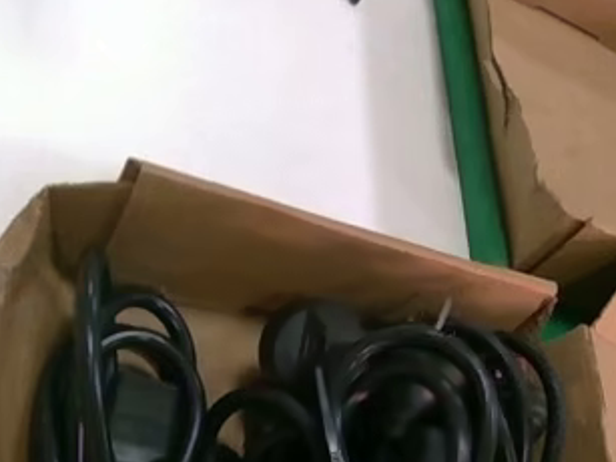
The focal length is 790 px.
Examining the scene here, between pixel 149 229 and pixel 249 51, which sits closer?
pixel 149 229

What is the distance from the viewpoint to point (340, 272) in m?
0.28

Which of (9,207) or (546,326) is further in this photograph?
(546,326)

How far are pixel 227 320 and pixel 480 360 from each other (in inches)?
3.87

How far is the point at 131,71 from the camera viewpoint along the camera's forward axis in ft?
1.15

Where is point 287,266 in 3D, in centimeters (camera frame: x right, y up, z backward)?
(-0.7, -1.3, -27.5)

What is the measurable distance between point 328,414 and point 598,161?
32.0 cm

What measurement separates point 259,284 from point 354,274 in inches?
1.34

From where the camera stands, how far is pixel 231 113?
364mm

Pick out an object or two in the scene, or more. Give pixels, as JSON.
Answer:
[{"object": "cords", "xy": [362, 442]}]

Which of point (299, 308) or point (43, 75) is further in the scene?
point (43, 75)

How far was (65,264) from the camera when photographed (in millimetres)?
265

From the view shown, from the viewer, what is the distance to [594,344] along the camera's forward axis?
306 mm

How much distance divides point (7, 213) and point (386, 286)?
0.14 m

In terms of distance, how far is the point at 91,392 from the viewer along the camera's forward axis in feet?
0.71

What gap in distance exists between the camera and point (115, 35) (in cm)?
35.8

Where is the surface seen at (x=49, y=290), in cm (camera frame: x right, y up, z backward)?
(-8.3, -1.9, -25.5)

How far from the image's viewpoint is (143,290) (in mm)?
255
